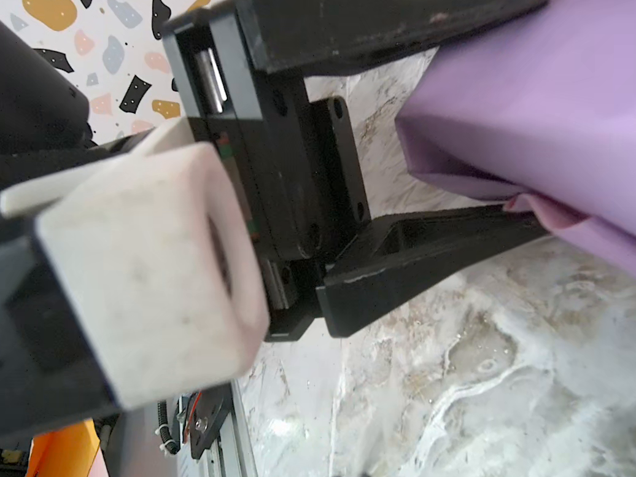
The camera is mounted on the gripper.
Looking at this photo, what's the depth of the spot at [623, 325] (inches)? roughly 5.2 in
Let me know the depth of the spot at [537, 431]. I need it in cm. roughly 14.4 cm
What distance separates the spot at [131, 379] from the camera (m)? roughly 0.061 m
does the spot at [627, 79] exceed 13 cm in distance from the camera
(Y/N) N
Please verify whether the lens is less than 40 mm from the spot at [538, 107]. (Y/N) N
